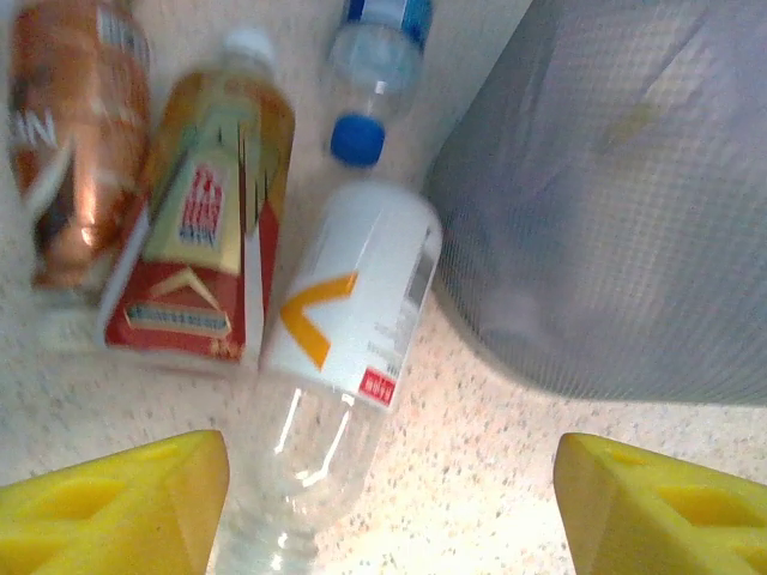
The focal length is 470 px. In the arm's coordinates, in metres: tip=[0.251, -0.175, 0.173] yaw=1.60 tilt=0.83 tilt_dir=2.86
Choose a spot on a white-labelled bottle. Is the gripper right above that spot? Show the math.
White-labelled bottle: pixel (328, 386)
Going straight down, the gripper lands at: (308, 444)
Error right in the picture ≈ 0.005 m
Error up in the picture ≈ 0.024 m
Picture right, in the arm's axes = (cos(yaw), sin(yaw)) = (cos(1.60), sin(1.60)) = (-0.029, 1.000)
Picture up, in the arm's axes = (-sin(yaw), cos(yaw)) = (-1.000, -0.029)
Move = error right * picture right + error up * picture up = 0.005 * (-0.029, 1.000) + 0.024 * (-1.000, -0.029) = (-0.024, 0.004) m
Goal = tip + move = (0.251, -0.175) + (-0.024, 0.004) = (0.227, -0.171) m
Distance to move = sqrt((-0.024)^2 + 0.004^2) = 0.024 m
Lined up (within 0.02 m)? 0.024 >= 0.02, so no
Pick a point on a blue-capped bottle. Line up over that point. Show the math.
Blue-capped bottle: pixel (376, 48)
Going straight down, the gripper lands at: (308, 444)
Error right in the picture ≈ 0.027 m
Error up in the picture ≈ 0.216 m
Picture right, in the arm's axes = (cos(yaw), sin(yaw)) = (cos(1.60), sin(1.60)) = (-0.029, 1.000)
Picture up, in the arm's axes = (-sin(yaw), cos(yaw)) = (-1.000, -0.029)
Move = error right * picture right + error up * picture up = 0.027 * (-0.029, 1.000) + 0.216 * (-1.000, -0.029) = (-0.217, 0.021) m
Goal = tip + move = (0.251, -0.175) + (-0.217, 0.021) = (0.034, -0.154) m
Distance to move = sqrt((-0.217)^2 + 0.021^2) = 0.218 m
Lined up before the move (within 0.02 m)? 0.218 >= 0.02, so no
